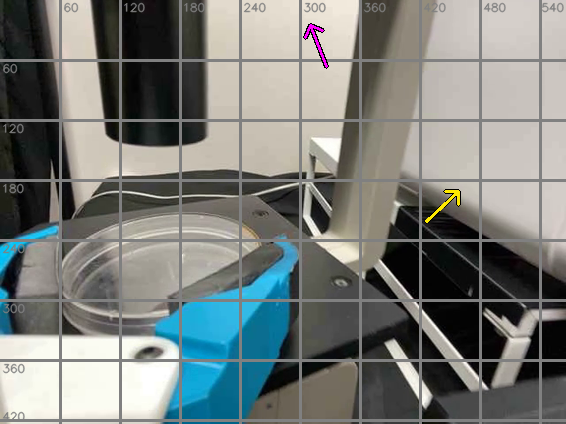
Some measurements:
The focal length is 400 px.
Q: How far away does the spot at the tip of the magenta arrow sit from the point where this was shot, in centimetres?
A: 69.5
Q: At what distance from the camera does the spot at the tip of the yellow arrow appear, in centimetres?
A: 31.2
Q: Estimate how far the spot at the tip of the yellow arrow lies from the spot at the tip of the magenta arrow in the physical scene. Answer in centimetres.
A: 49.7
